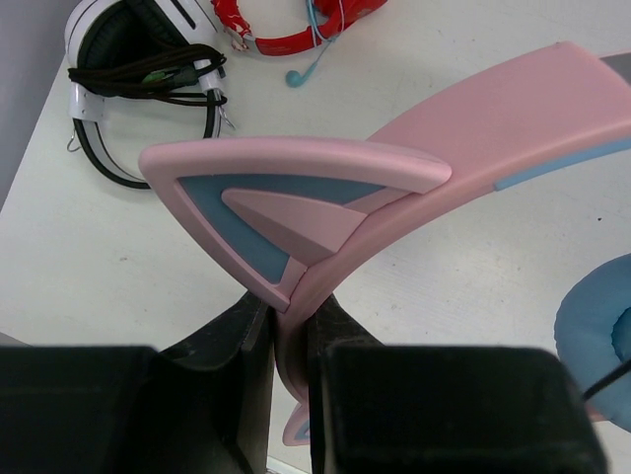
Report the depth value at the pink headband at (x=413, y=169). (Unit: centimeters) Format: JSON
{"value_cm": 7.4}
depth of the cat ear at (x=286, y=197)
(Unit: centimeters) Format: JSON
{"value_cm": 8.4}
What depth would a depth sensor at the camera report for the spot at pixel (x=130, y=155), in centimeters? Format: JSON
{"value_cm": 43.1}
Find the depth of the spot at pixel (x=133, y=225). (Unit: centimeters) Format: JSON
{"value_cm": 43.2}
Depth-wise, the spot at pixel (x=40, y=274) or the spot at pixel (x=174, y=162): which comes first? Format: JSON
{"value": "spot at pixel (x=174, y=162)"}
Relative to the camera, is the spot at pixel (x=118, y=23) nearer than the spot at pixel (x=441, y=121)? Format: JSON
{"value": false}
